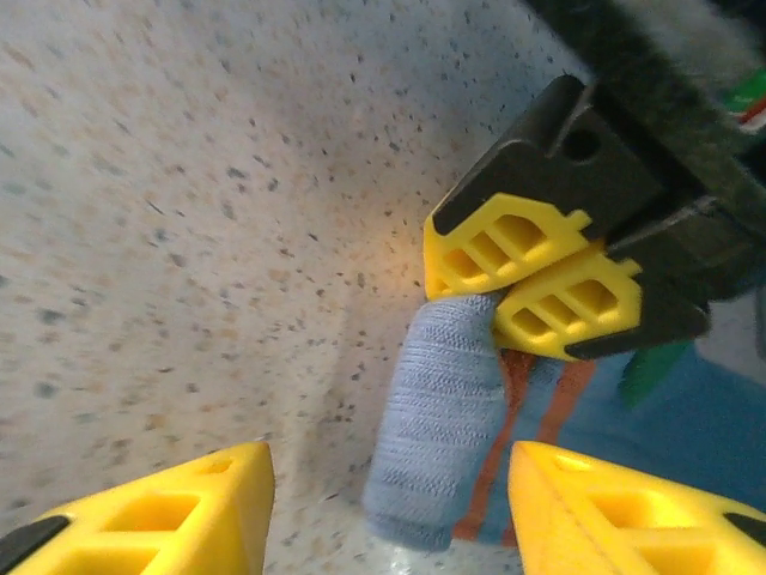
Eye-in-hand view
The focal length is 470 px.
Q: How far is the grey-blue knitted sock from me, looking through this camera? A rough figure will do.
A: Approx. 12cm.
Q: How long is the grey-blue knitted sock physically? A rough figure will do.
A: Approx. 7cm.
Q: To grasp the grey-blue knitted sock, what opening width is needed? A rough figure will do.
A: Approx. 3cm.
